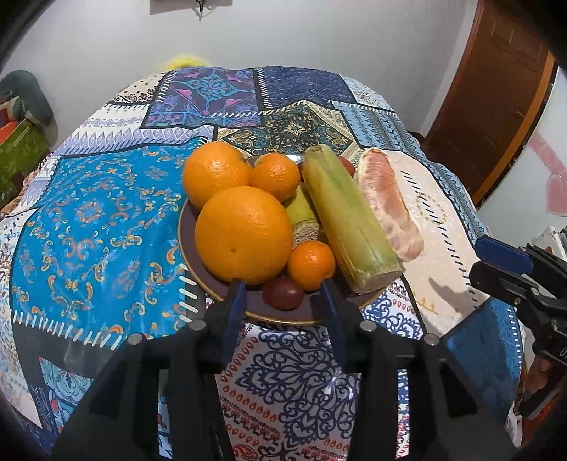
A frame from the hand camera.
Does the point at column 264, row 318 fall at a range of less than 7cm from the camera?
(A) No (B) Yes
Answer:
A
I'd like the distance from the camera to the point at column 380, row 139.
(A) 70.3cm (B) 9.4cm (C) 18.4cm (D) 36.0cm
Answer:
D
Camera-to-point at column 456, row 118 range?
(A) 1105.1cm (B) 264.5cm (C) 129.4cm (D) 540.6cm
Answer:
C
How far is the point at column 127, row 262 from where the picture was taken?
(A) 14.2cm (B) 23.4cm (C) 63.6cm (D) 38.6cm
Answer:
A
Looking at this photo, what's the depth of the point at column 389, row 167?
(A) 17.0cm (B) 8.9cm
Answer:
A
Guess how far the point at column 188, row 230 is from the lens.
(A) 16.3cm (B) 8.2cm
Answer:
A
